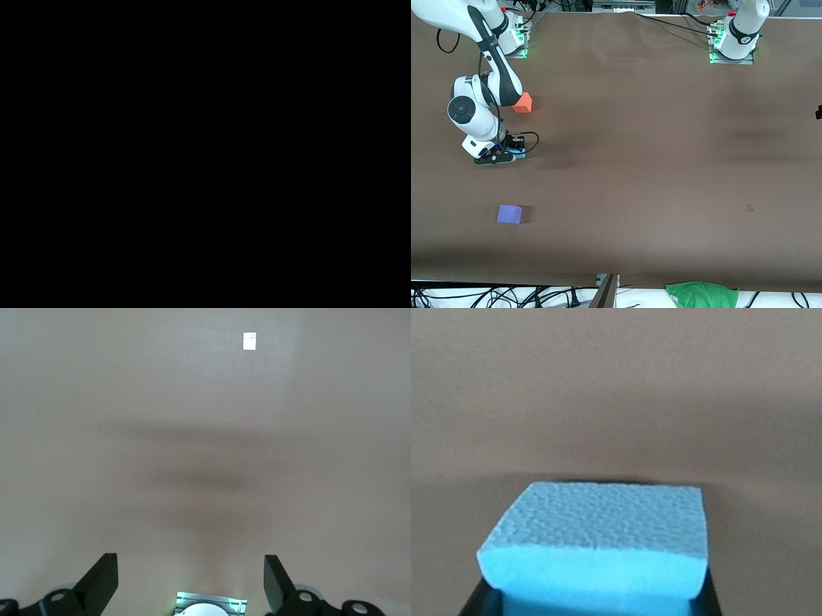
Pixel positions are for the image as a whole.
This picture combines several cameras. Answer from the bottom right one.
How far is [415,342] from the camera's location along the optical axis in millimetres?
198

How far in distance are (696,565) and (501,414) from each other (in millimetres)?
101

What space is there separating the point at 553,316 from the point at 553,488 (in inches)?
2.41

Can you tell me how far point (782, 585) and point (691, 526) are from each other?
3.17 inches

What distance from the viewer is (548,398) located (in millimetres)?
202

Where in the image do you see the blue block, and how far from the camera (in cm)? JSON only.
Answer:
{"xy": [593, 598], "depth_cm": 14.0}

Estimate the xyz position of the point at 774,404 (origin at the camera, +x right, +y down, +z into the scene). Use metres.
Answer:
(0.059, -0.021, 0.199)

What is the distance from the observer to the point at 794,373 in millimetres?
195

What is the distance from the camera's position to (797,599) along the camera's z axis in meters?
0.221

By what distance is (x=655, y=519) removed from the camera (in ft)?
0.532

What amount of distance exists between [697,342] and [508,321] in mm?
69

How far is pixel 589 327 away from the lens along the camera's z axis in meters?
0.193

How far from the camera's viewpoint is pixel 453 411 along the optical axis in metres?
0.205

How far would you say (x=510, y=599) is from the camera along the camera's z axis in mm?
142

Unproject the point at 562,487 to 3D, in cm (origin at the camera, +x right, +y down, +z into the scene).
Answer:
(-1.8, 0.8, 19.1)

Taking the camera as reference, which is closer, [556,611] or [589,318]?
[556,611]

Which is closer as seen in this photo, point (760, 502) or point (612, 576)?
point (612, 576)
